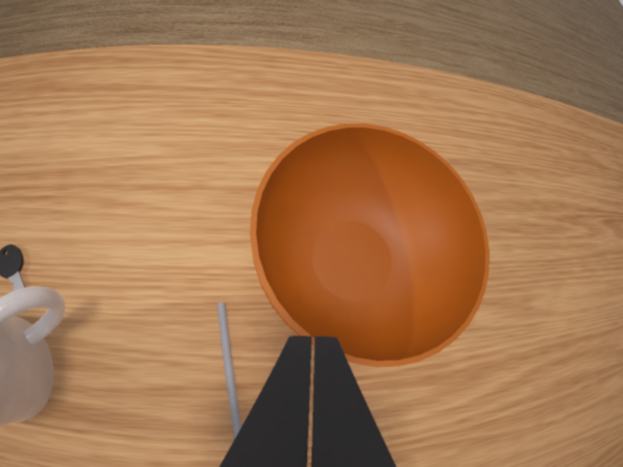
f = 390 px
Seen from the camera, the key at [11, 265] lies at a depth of 7.7 inches.
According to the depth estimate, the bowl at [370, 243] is 9.9 inches from the camera.
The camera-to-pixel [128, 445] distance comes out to 7.2 inches.
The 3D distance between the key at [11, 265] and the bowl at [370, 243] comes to 9.4 inches.
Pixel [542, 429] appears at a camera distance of 9.2 inches.
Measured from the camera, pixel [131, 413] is 7.4 inches away.
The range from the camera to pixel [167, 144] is 9.8 inches.
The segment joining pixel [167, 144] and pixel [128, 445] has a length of 7.7 inches.
